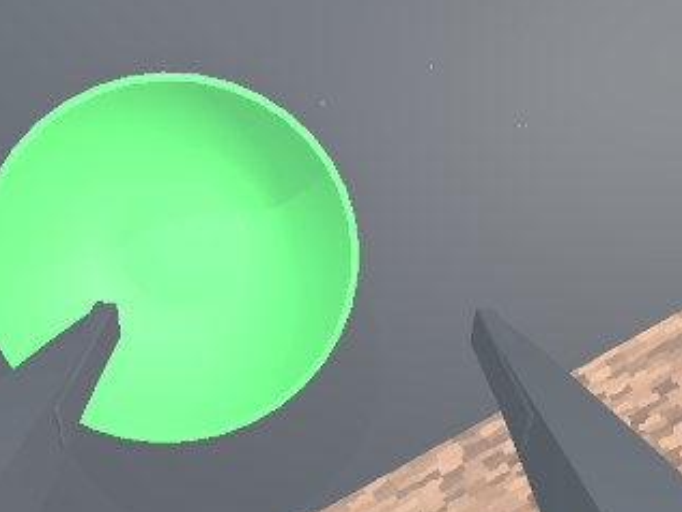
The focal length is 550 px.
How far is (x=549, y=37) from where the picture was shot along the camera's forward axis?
0.955ft

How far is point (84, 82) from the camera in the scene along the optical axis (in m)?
0.245

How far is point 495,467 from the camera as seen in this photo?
113.1 cm

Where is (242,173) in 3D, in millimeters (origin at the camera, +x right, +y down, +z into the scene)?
(-48, -40, 259)

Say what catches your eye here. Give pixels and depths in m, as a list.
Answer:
- bowl (175,248): 0.263 m

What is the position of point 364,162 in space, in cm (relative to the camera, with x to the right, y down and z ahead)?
(1.1, -4.9, 28.0)

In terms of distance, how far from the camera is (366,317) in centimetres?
29.5

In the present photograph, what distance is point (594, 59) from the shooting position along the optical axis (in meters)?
0.299

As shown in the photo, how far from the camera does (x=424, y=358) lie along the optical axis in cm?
30.6

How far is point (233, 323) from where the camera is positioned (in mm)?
270

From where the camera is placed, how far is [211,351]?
0.264m
